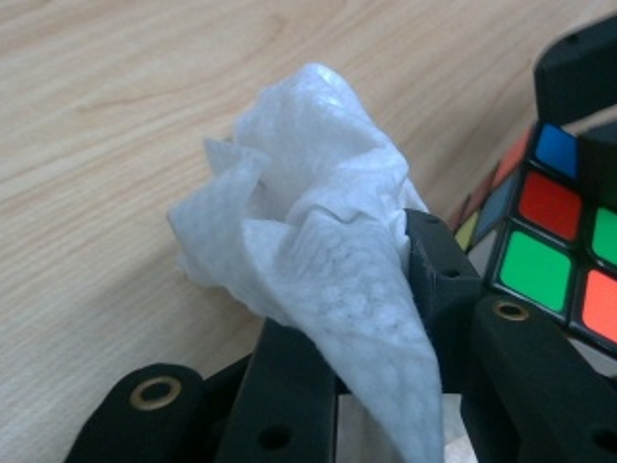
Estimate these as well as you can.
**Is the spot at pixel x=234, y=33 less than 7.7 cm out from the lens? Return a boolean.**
false

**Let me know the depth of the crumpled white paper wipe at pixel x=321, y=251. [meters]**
Estimated at 0.070 m.

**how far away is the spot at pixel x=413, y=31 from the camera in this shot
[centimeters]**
About 20.4 cm.

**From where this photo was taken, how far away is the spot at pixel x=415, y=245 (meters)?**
It's roughly 0.078 m from the lens.

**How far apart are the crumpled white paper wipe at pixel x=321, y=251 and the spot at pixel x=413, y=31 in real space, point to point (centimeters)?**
Around 17.6 cm.

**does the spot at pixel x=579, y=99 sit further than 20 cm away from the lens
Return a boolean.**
false

